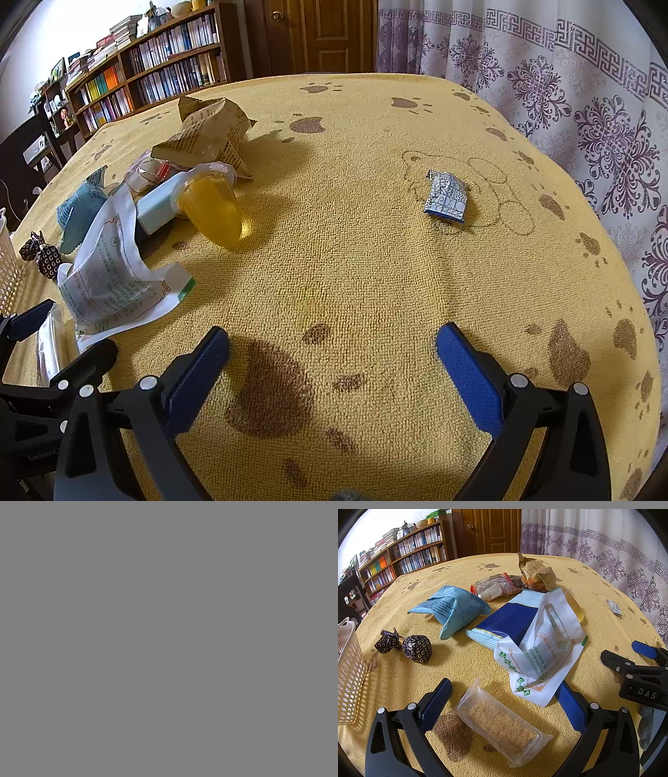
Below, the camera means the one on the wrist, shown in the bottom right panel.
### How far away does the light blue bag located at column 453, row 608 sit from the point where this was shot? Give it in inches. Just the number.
4.9

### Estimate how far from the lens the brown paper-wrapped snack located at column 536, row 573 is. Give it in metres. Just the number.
0.156

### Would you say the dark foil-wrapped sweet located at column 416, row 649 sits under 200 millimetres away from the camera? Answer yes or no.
Yes

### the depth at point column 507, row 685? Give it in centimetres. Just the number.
11.2

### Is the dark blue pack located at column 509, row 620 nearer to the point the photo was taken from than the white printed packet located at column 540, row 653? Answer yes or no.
No

